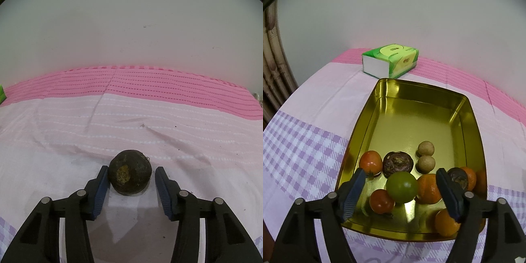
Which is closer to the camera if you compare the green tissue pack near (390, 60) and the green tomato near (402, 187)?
the green tomato
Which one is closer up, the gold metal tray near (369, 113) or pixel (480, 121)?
the gold metal tray near (369, 113)
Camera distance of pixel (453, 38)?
29 centimetres
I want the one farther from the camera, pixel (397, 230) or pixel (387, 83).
pixel (387, 83)
